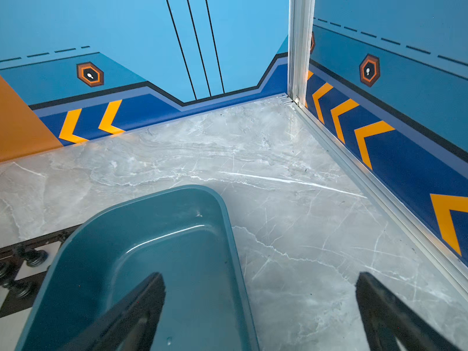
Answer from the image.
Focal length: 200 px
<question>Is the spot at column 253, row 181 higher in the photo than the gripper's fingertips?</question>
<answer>Yes.</answer>
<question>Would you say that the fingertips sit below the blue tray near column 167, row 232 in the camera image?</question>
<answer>Yes.</answer>
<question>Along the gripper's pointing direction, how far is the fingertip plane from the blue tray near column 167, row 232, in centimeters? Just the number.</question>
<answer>13.4</answer>
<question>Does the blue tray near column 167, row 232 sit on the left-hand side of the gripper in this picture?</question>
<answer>Yes.</answer>
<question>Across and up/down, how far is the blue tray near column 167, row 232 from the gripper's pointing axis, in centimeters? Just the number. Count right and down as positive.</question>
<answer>[-11.7, 9.5]</answer>
